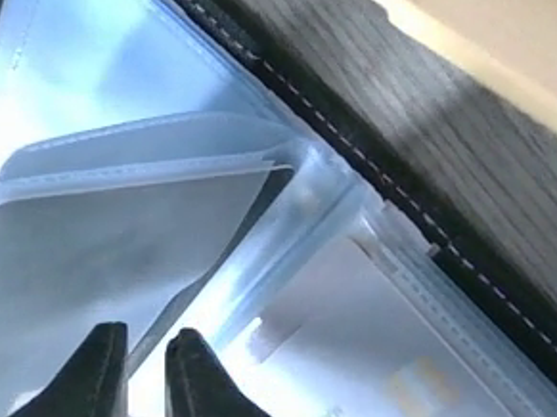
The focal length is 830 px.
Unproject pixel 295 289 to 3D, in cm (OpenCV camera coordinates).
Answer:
(0.2, 1.4, 14.1)

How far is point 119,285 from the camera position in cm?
13.9

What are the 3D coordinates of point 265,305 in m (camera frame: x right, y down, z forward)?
(-0.003, 0.017, 0.148)

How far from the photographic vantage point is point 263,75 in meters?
0.14

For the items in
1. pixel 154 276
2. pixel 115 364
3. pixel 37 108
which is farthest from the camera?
pixel 37 108

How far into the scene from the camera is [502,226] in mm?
128

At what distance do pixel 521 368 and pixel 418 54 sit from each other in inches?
1.89

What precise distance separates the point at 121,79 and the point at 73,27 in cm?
1.3

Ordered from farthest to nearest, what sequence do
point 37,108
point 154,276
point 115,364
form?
point 37,108
point 154,276
point 115,364

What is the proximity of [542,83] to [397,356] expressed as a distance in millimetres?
70

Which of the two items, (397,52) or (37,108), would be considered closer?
(397,52)

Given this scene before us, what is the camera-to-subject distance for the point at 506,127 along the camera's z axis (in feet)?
0.40

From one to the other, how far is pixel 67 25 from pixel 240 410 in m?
0.08

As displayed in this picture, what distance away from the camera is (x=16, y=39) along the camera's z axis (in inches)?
6.26

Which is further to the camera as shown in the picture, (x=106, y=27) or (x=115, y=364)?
(x=106, y=27)

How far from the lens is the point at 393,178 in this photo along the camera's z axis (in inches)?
5.31

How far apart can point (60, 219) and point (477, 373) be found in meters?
0.07

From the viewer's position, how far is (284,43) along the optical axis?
0.14 metres

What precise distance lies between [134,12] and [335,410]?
76 millimetres

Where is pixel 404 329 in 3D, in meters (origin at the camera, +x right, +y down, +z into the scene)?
(0.019, 0.019, 0.131)

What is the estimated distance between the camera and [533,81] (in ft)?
0.24

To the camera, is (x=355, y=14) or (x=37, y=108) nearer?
(x=355, y=14)

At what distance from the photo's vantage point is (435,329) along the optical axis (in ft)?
0.42
